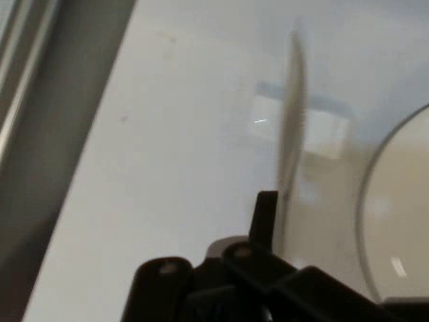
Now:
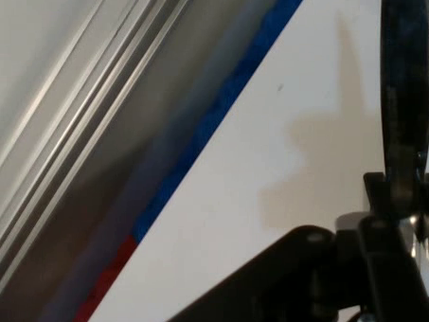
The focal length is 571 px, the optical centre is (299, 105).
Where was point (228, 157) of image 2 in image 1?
[84, 203]
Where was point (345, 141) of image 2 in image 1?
[187, 160]
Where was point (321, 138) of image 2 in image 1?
[165, 162]
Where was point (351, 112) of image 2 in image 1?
[187, 130]
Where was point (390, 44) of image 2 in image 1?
moved
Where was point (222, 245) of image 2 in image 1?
[94, 291]
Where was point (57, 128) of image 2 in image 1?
out of view
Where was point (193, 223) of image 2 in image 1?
[63, 276]
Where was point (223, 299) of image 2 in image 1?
on the gripper
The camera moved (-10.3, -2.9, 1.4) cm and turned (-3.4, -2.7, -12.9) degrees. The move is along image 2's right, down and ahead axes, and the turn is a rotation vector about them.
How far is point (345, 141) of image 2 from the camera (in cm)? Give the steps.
In image 1: (187, 160)
Lens distortion: small
With the camera's turn undone = (187, 160) rotated by (3.4, 2.7, 12.9) degrees = (209, 103)
Disparity in x = 209 − 345 = -136 px
Pixels from centre = 209 − 299 = -90 px
Depth = (focal length × move right − pixels from centre × move ahead) / disparity = (571 × (-10.3) − (-90) × 1.4) / (-136) = (-5881.3 − (-126)) / (-136) = -5755.3 / (-136) = 42.3 cm
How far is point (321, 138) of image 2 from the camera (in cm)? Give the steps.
In image 1: (165, 162)
Lens distortion: small
With the camera's turn undone = (165, 162) rotated by (3.4, 2.7, 12.9) degrees = (188, 100)
Disparity in x = 188 − 321 = -133 px
Pixels from centre = 188 − 299 = -111 px
Depth = (focal length × move right − pixels from centre × move ahead) / disparity = (571 × (-10.3) − (-111) × 1.4) / (-133) = (-5881.3 − (-155.4)) / (-133) = -5725.9 / (-133) = 43.1 cm
